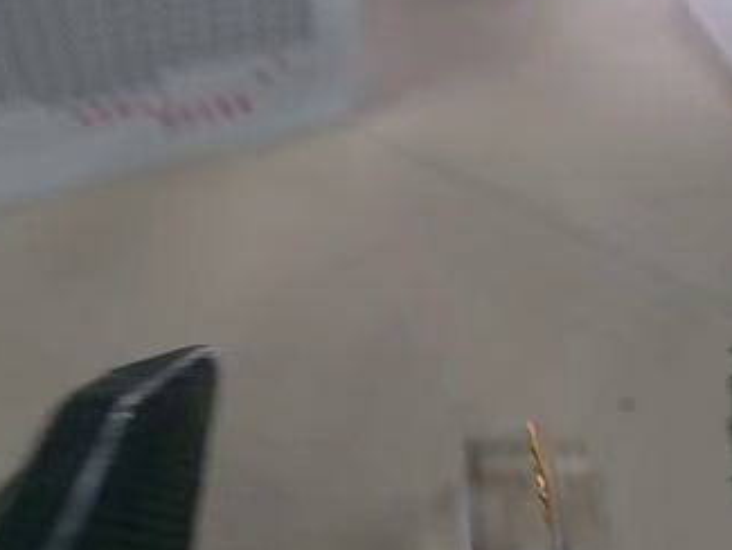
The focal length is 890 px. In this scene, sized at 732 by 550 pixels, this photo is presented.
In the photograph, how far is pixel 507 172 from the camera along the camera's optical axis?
0.977 ft

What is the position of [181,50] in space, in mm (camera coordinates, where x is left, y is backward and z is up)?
(51, -249, 62)

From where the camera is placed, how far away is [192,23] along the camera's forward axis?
9.68 inches

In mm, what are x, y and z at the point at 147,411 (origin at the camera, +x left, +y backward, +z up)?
(19, -79, -12)

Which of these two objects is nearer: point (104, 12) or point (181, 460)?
point (181, 460)

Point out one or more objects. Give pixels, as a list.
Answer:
- gold coin [534,467]
- small clear block [534,517]

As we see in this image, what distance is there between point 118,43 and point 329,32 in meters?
0.062

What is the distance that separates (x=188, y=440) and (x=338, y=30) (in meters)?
0.199

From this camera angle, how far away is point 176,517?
8.3 centimetres

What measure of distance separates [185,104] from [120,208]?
1.55 inches

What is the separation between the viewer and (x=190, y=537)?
0.088m

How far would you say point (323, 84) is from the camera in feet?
0.903

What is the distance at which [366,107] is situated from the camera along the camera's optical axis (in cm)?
31.3

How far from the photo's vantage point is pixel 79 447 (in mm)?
72

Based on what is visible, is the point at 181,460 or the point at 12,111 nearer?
the point at 181,460

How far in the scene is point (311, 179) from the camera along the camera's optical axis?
0.949 ft

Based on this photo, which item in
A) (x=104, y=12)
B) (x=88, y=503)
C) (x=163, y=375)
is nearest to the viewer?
(x=88, y=503)
